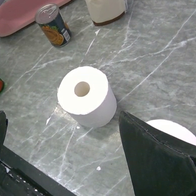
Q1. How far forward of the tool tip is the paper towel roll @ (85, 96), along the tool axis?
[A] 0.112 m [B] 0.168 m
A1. B

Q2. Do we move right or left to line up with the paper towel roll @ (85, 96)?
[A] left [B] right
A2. B

